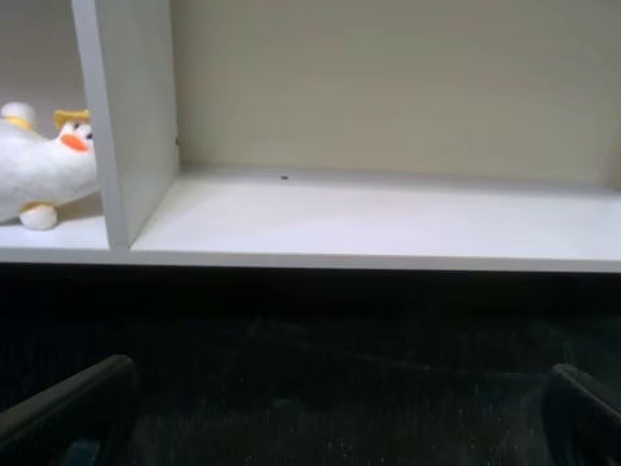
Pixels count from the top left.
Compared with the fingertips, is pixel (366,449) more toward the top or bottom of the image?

Bottom.

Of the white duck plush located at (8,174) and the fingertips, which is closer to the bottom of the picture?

The fingertips.

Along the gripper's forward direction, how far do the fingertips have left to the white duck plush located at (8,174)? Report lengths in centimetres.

Approximately 19.5cm.

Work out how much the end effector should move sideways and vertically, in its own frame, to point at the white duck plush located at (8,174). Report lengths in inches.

9.1in to the left / 0.9in down.

